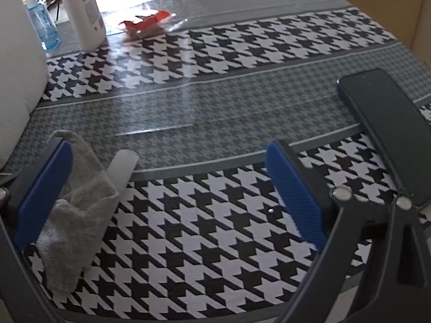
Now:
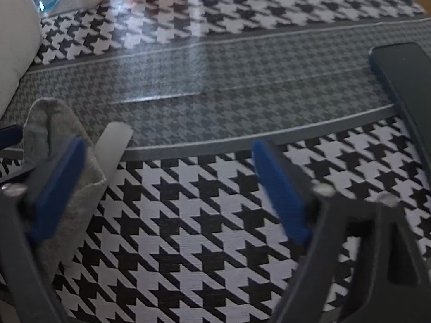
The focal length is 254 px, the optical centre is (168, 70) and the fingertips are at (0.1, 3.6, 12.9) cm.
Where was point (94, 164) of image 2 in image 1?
[108, 182]
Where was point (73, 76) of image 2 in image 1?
[81, 112]
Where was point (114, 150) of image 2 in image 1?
[123, 172]
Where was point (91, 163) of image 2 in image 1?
[105, 182]
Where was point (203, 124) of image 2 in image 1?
[196, 149]
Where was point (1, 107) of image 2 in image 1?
[15, 137]
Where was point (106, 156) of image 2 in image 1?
[117, 177]
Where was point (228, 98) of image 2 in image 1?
[216, 127]
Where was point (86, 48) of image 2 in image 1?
[91, 88]
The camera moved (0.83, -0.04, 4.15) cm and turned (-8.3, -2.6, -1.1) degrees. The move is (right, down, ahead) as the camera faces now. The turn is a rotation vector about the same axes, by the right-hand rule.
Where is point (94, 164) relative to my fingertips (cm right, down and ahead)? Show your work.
In image 1: (108, 182)
Lens distortion: significant, but it mostly cancels in the depth
Without the rotation = (108, 182) rotated by (8.3, 2.6, 1.1) degrees = (121, 139)
Shift in x = 121 - 94 = 27 px
Pixels from centre = 121 - 168 = -47 px
Depth = (focal length * move right - pixels from centre * move ahead) / shift = (254 * 0.83 - (-47) * 4.15) / 27 = (210.82 - (-195.05)) / 27 = 405.87 / 27 = 15.0 cm
Right of the camera: about -4.8 cm
Down from the camera: about 6.0 cm
Offset = (right, down, depth) - fingertips = (-4.8, 6.0, 15.0) - (0.1, 3.6, 12.9) = (-4.9, 2.4, 2.1) cm
Would closing now pinch that exact spot? no
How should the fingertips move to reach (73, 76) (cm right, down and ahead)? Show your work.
In image 1: (81, 112)
Lens distortion: small
Without the rotation = (81, 112) rotated by (8.3, 2.6, 1.1) degrees = (94, 73)
Shift in x = 94 - 73 = 21 px
Pixels from centre = 94 - 168 = -74 px
Depth = (focal length * move right - pixels from centre * move ahead) / shift = (254 * 0.83 - (-74) * 4.15) / 21 = (210.82 - (-307.1)) / 21 = 517.92 / 21 = 24.7 cm
Right of the camera: about -9.7 cm
Down from the camera: about 0.6 cm
Offset = (right, down, depth) - fingertips = (-9.7, 0.6, 24.7) - (0.1, 3.6, 12.9) = (-9.8, -3.0, 11.8) cm
Would closing now pinch that exact spot? no
